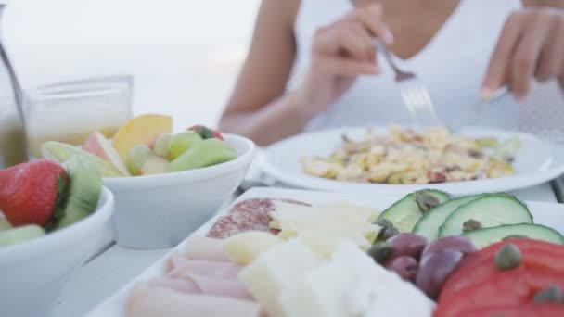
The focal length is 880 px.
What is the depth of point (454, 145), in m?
0.822
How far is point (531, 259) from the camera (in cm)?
45.5
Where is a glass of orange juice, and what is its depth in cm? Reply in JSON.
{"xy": [76, 110], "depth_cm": 68.4}
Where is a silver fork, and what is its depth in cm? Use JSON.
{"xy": [412, 92], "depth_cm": 92.7}
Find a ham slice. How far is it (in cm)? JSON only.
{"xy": [205, 285], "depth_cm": 47.1}
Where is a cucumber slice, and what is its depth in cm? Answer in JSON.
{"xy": [487, 213], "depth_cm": 56.0}
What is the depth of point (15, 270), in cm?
44.9
